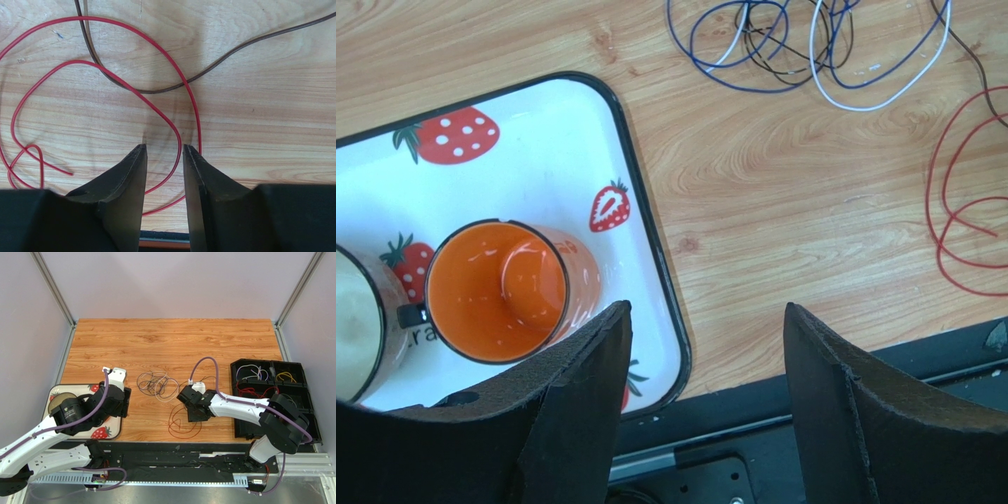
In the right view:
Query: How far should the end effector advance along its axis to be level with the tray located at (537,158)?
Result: About 205 mm.
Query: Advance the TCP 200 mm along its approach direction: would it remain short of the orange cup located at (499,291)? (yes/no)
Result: No.
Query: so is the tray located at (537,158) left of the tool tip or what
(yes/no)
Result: Yes.
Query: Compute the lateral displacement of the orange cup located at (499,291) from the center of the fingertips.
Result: Left 160 mm.
